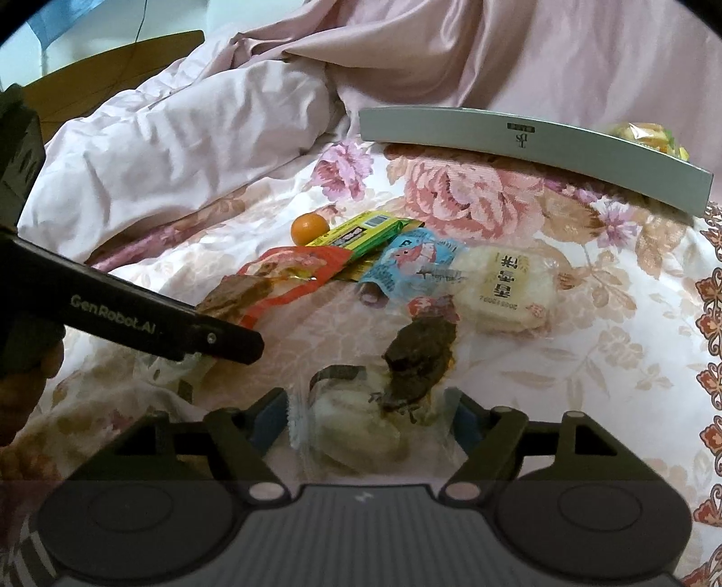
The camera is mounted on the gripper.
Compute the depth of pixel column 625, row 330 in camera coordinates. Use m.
0.170 meters
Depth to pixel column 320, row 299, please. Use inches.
9.1 inches
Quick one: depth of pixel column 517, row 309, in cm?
17.8 centimeters
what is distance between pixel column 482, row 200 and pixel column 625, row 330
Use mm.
168 millimeters
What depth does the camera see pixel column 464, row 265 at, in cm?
21.4 centimeters
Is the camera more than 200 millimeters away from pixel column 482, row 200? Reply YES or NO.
YES
